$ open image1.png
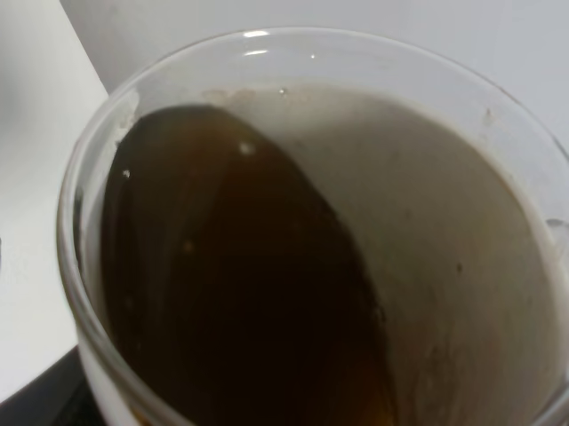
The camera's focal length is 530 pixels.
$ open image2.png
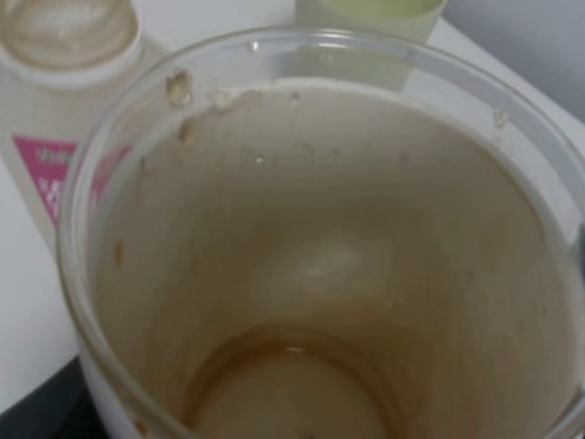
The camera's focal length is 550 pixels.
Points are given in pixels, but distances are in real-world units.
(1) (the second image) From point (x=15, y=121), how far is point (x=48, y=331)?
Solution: 6 inches
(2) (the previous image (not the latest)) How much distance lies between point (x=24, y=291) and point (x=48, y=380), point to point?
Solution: 6 inches
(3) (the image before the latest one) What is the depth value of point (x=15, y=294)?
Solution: 9 inches
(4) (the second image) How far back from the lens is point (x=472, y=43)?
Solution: 20 inches
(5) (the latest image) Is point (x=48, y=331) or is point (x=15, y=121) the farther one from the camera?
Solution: point (x=15, y=121)
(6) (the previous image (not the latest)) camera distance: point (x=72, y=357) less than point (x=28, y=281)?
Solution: yes
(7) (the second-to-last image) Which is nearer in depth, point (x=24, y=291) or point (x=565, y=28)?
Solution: point (x=24, y=291)
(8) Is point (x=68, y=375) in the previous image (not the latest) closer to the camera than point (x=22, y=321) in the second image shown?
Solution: yes
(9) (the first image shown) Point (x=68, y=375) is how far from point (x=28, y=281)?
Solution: 6 inches
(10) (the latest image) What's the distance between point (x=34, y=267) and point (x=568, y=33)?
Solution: 18 inches
